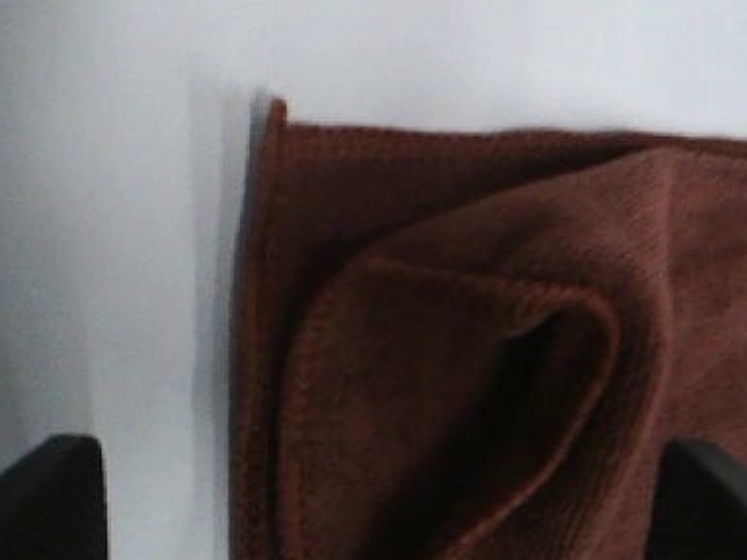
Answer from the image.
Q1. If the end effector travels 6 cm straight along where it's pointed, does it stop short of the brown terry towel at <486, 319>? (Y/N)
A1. N

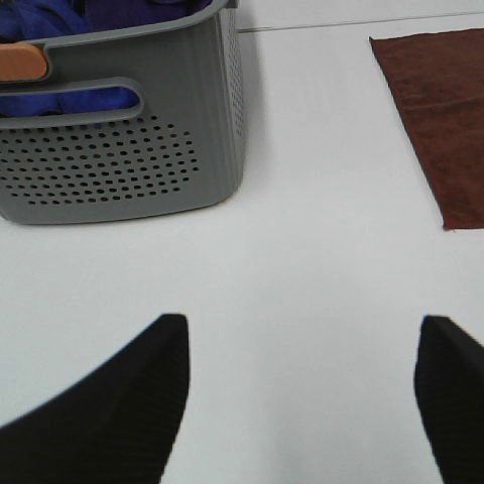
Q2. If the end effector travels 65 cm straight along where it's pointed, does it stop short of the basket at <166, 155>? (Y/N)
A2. N

